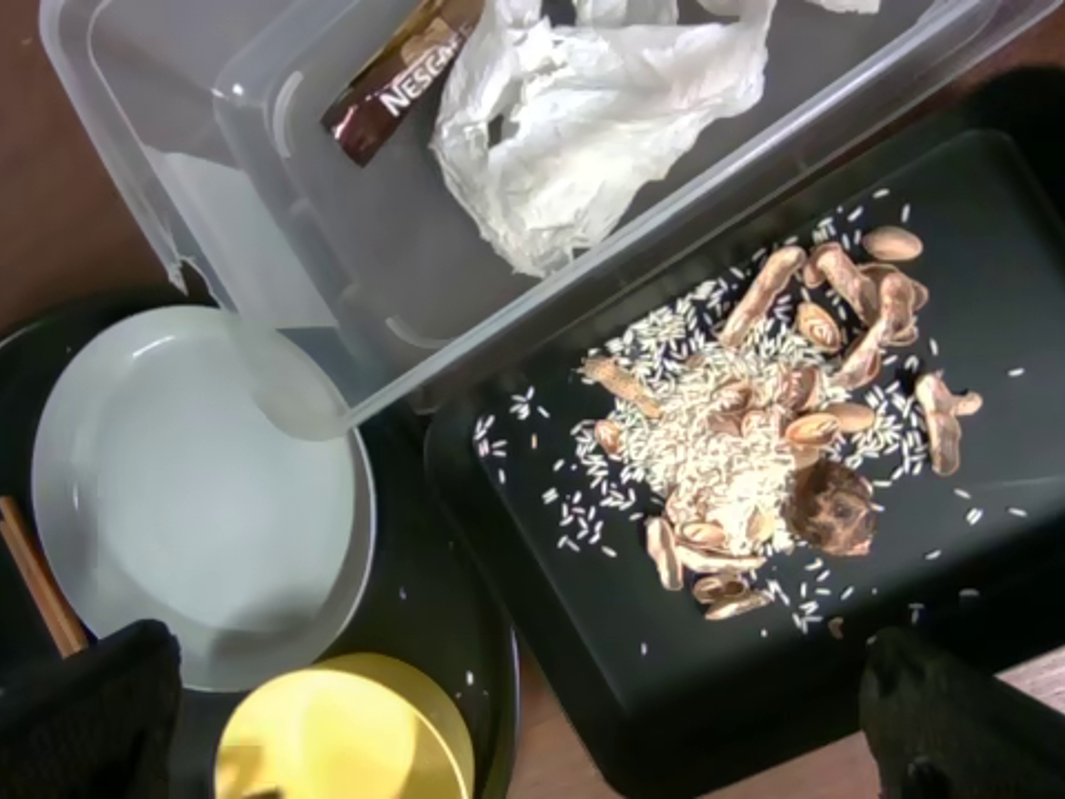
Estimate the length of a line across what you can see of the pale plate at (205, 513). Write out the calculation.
Real size ≈ 18.3 cm
Opposite edges: (61, 378), (334, 635)
Size in pixels = √((334 - 61)² + (635 - 378)²) = 375 px
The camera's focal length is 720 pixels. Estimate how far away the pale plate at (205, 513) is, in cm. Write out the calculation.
Depth = focal length · real size / size in pixels = 720 · 18.3 / 375 = 35.1 cm
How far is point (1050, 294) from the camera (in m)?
0.28
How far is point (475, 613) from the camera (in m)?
0.33
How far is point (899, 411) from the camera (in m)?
0.29
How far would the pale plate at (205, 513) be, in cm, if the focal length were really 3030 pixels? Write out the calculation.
Depth = focal length · real size / size in pixels = 3030 · 18.3 / 375 = 147.9 cm
